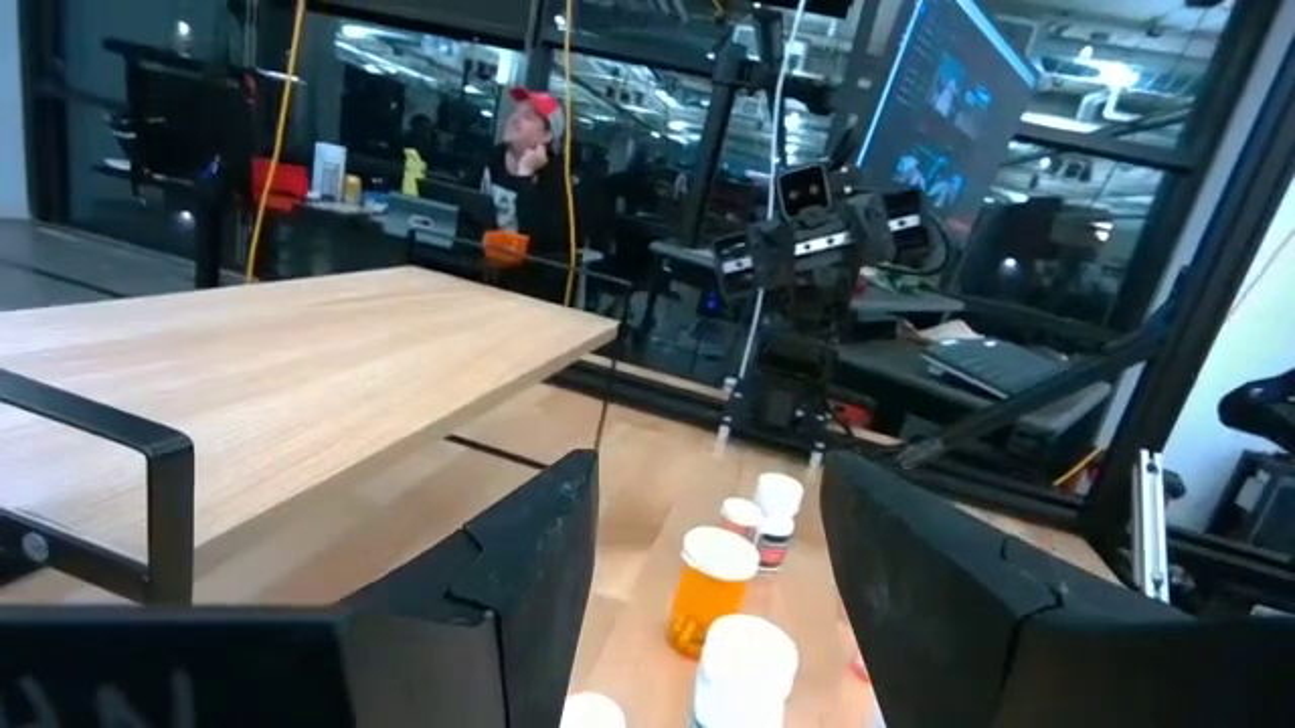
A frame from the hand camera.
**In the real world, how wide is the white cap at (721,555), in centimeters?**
about 4.7 cm

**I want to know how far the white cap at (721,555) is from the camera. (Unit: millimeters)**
about 386 mm

